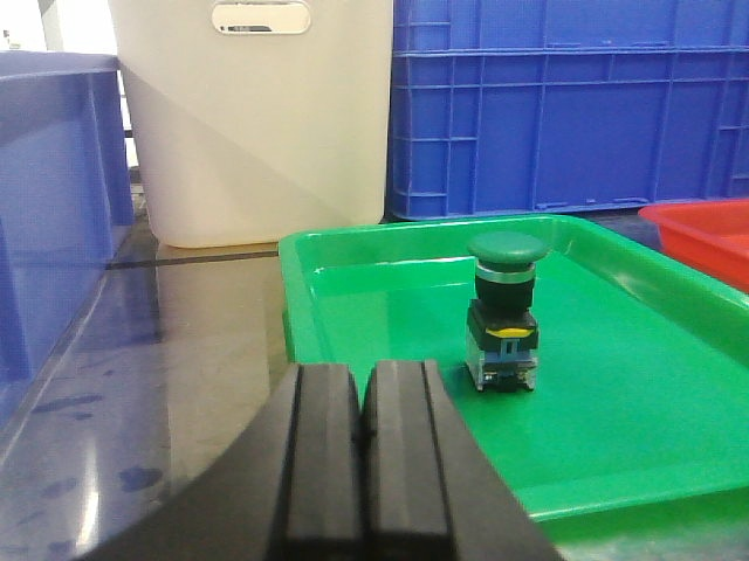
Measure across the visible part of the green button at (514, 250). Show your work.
Physical span ~ 3.8 cm
Opposite edges: (468, 250), (549, 250)
Span in the image = 549 - 468 = 81 px
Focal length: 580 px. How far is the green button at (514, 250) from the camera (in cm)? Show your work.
Distance from the camera = focal length * physical span / span in the image = 580 * 3.8 / 81 = 27.2 cm
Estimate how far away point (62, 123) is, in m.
0.373
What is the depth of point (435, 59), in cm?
53.4
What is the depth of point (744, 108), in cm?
60.9
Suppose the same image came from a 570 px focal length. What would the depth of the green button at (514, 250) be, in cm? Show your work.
Distance from the camera = focal length * physical span / span in the image = 570 * 3.8 / 81 = 26.7 cm
